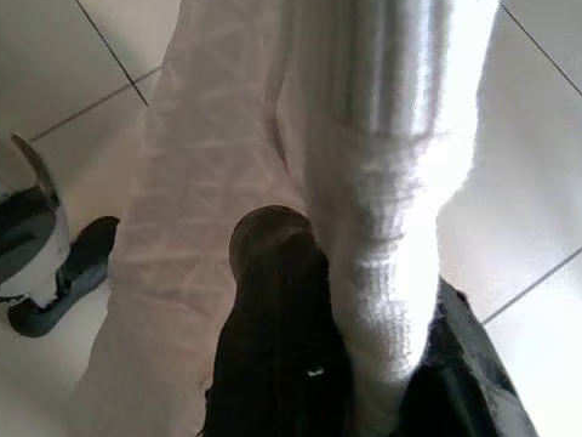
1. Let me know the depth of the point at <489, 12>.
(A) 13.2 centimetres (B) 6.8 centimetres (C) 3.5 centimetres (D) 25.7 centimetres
B
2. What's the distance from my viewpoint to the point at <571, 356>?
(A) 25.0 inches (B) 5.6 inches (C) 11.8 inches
A
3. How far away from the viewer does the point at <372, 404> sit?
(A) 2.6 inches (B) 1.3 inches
A
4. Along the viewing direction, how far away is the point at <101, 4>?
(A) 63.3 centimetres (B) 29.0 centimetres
A
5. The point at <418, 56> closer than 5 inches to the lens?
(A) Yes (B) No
A
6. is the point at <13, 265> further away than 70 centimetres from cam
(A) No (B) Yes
A
